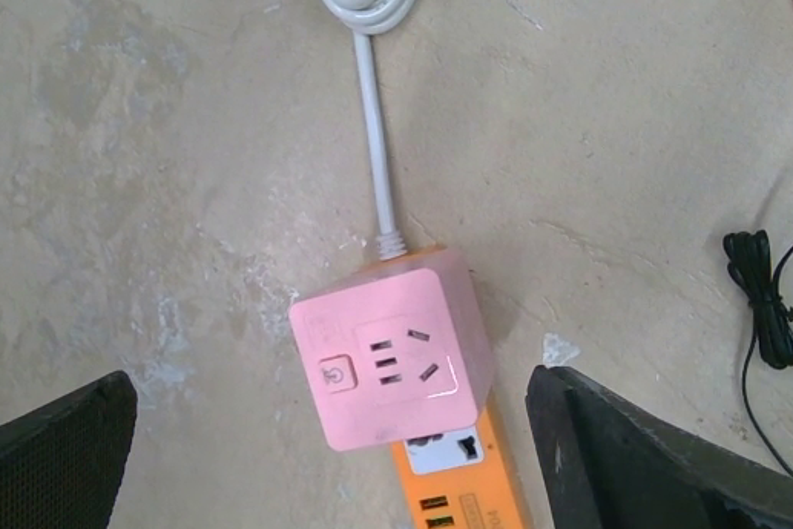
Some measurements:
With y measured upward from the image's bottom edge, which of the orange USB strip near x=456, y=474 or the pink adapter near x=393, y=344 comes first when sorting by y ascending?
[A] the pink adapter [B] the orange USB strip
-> [B] the orange USB strip
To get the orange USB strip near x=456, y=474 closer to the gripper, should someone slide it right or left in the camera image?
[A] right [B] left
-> [B] left
